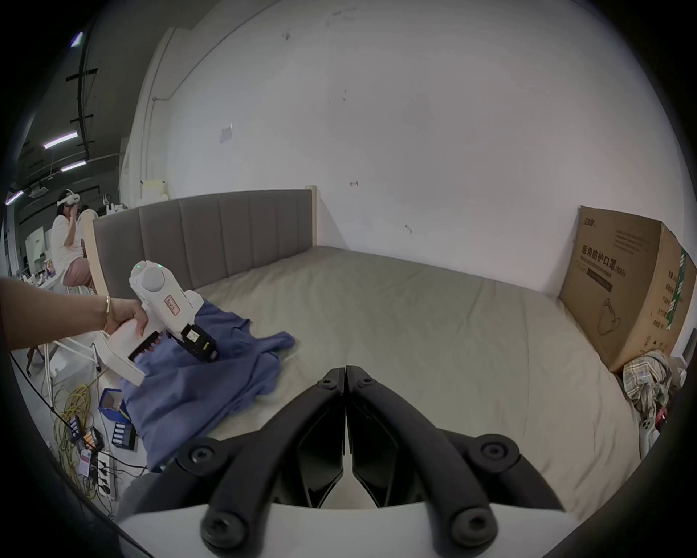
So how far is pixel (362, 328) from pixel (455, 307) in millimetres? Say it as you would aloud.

Three hundred forty-one millimetres

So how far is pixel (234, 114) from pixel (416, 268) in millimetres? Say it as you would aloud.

Two thousand sixty-four millimetres

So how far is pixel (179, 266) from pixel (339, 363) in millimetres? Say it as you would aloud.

Six hundred fifty-six millimetres

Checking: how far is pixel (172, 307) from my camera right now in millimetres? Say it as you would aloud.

Two hundred fifty-nine millimetres

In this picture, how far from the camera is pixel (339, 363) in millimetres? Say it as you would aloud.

Three hundred ninety-nine millimetres

